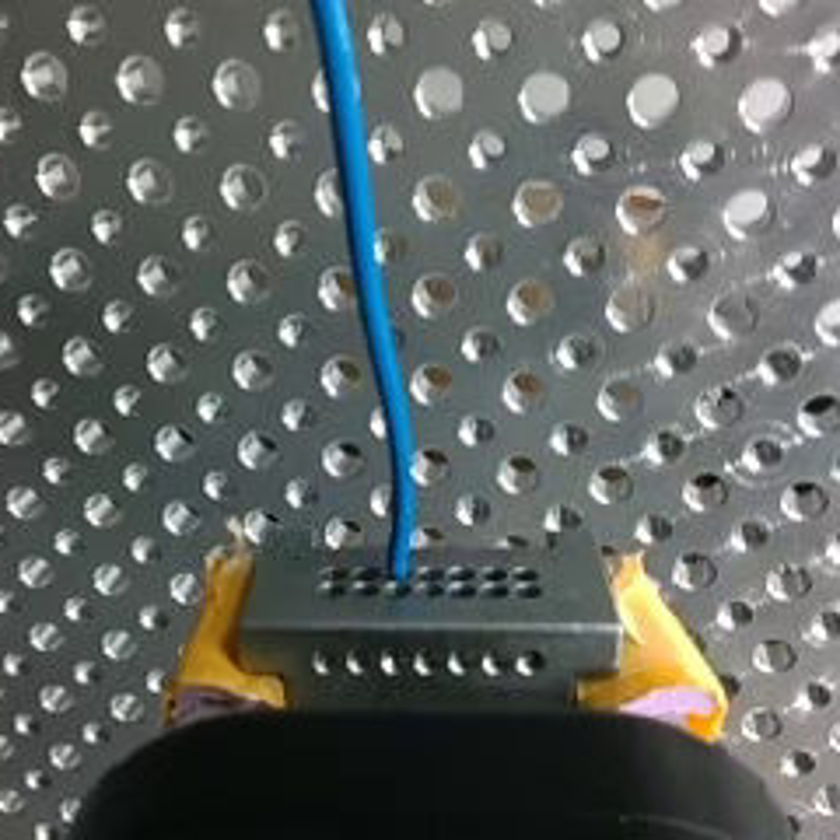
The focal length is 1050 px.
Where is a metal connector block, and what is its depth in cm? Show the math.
Position in the image: (474, 638)
Edges: (243, 620), (617, 625)
Size in pixels = √((617 - 243)² + (625 - 620)²) = 374 px
True size ≈ 4.3 cm
Depth = focal length × true size / size in pixels = 1050 × 4.3 / 374 = 12.1 cm
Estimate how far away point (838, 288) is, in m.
0.204
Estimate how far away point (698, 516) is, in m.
0.230
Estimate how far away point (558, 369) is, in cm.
22.1
